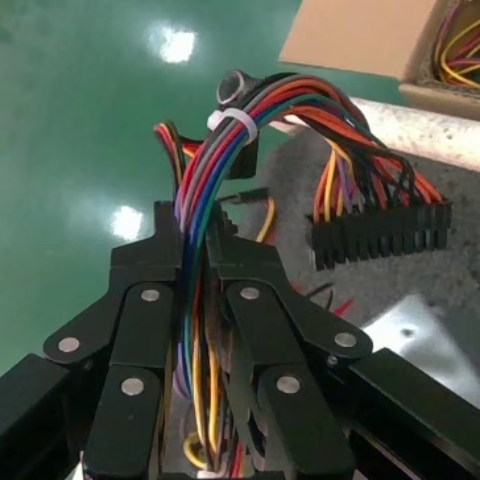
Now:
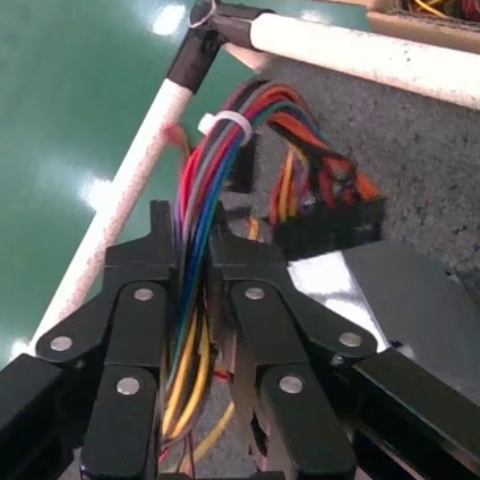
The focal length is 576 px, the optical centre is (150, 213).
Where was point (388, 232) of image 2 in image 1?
[445, 297]
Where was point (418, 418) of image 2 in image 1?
on the gripper
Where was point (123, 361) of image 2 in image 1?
on the gripper
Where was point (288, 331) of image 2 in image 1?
on the gripper
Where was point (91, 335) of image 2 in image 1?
on the gripper
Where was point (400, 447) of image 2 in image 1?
on the gripper
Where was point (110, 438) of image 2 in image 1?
on the gripper
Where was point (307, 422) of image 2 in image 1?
on the gripper
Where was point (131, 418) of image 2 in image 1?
on the gripper
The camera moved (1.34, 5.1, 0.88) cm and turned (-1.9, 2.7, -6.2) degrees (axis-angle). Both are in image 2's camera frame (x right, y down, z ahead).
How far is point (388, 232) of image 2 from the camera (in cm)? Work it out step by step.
Same point in image 1: (445, 297)
Lens distortion: small
Corrected for the turn = (445, 297) rotated by (1.9, -2.7, 6.2) degrees = (401, 305)
Disparity in y = 305 - 232 = 73 px
Pixels from centre = 305 - 213 = 92 px
Depth = (focal length × move down - pixels from centre × move ahead) / disparity = (576 × 5.1 - 92 × 0.88) / 73 = (2937.6 - 80.96) / 73 = 2856.64 / 73 = 39.1 cm
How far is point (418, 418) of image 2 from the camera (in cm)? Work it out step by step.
Same point in image 1: it moves with the camera, so can't triangulate
Depth ≈ 9.0 cm
